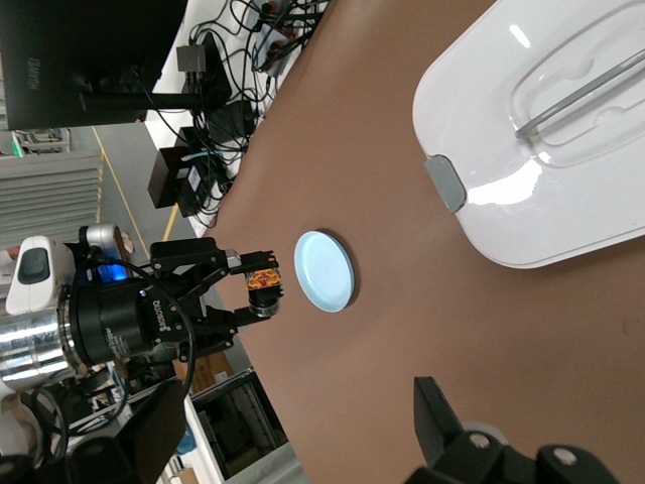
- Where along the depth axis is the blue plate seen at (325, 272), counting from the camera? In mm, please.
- About 863 mm.
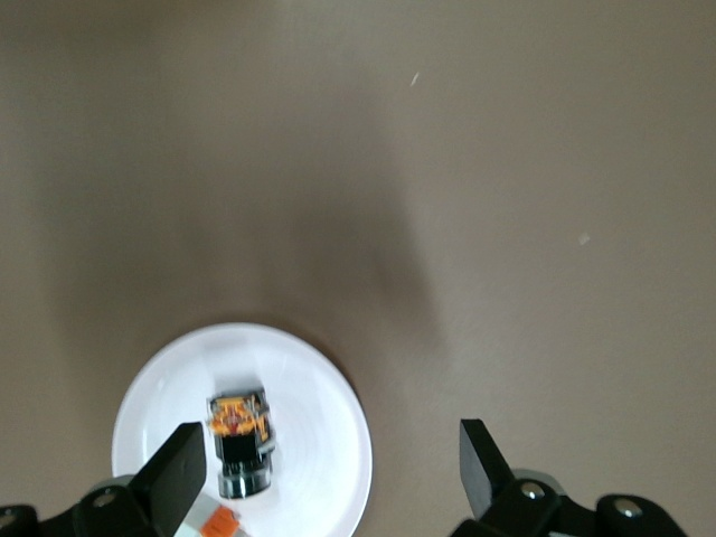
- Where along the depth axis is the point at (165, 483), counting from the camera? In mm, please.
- About 119 mm.
